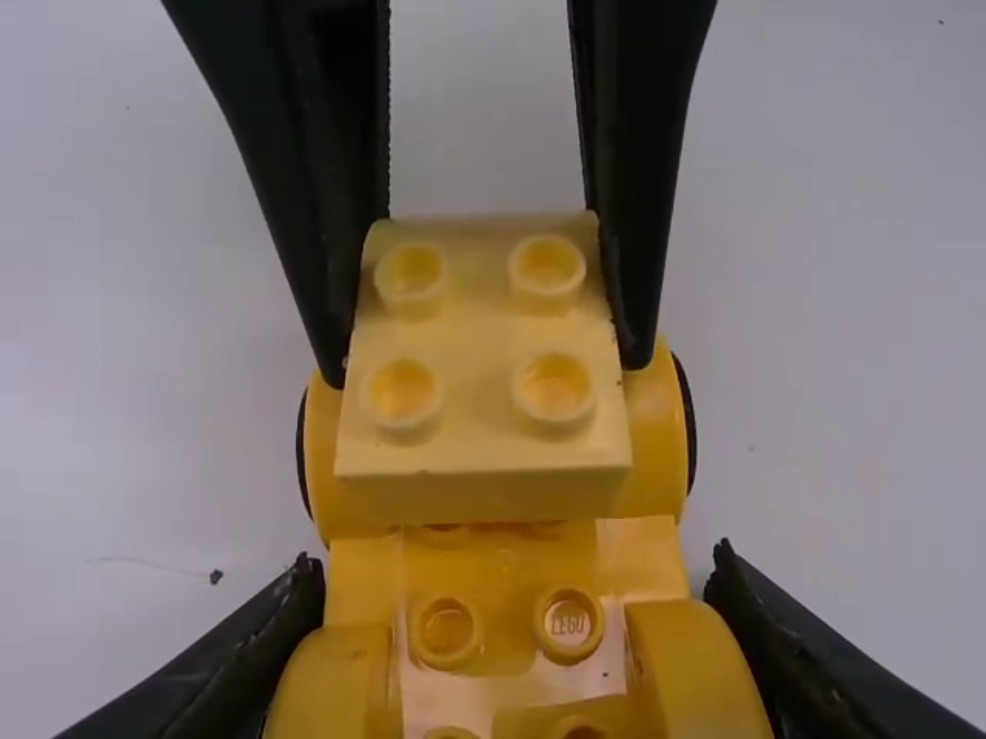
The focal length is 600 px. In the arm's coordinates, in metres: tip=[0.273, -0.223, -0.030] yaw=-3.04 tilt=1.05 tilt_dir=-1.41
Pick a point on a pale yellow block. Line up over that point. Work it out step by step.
Pale yellow block: at (484, 337)
Where the gripper would land: (509, 593)
Gap right in the picture ≈ 0.000 m
Gap up in the picture ≈ 0.021 m
Picture right, in the arm's axes = (cos(yaw), sin(yaw)) = (cos(-3.04), sin(-3.04)) = (-0.995, -0.101)
Picture up, in the arm's axes = (-sin(yaw), cos(yaw)) = (0.101, -0.995)
Move = gap right · picture right + gap up · picture up = 0.000 · (-0.995, -0.101) + 0.021 · (0.101, -0.995) = (0.002, -0.021) m
Goal = tip + move = (0.273, -0.223) + (0.002, -0.021) = (0.275, -0.244) m
Distance to move = √(0.002² + (-0.021)²) = 0.021 m
Lined up before moving (within 0.02 m)? 0.021 ≥ 0.02, so no
